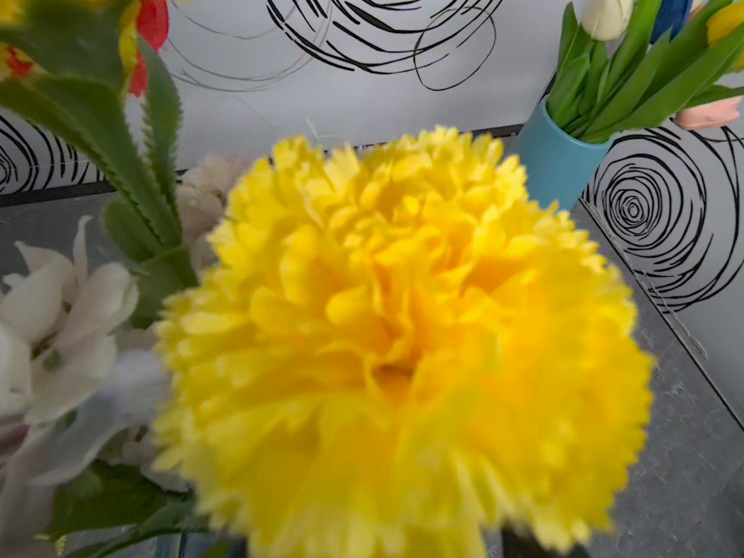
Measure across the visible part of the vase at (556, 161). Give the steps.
Actual size: about 7.4 cm
Opposite edges: (517, 135), (587, 181)
Apparent size = sqrt((587 - 517)^2 + (181 - 135)^2) = 84 px
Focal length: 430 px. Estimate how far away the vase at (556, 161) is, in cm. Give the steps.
Depth = focal length * actual size / apparent size = 430 * 7.4 / 84 = 37.9 cm
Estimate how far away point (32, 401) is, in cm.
8.3
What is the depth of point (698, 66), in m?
0.266
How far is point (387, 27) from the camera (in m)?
0.514
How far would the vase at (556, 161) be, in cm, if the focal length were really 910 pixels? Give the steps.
Depth = focal length * actual size / apparent size = 910 * 7.4 / 84 = 80.2 cm
